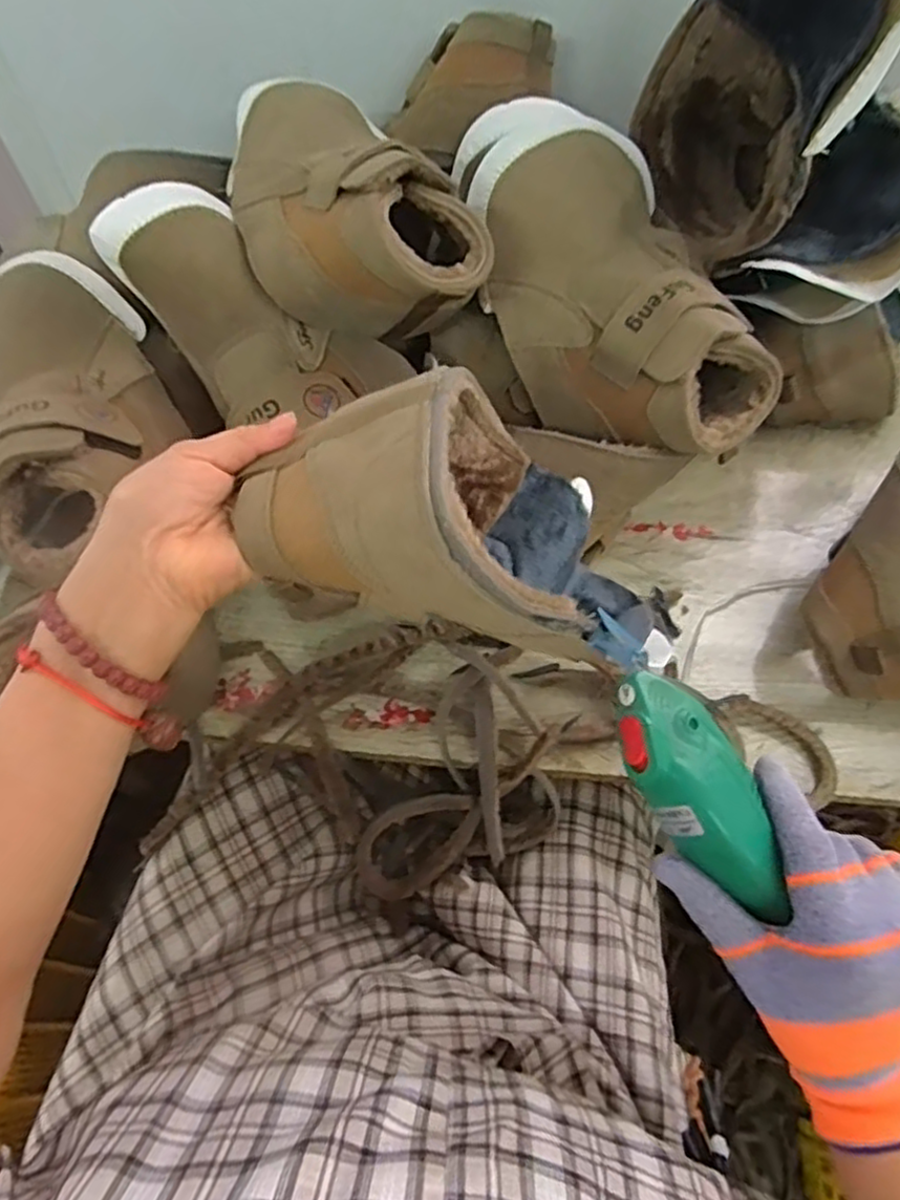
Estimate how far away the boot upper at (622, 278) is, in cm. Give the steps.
Endpoints: (495, 105), (725, 456)
Physical size: about 30.7 cm
Apparent size = sqrt((725 - 495)^2 + (456 - 105)^2) = 420 px
Focal length: about 720 px
Depth = focal length * physical size / apparent size = 720 * 30.7 / 420 = 52.6 cm
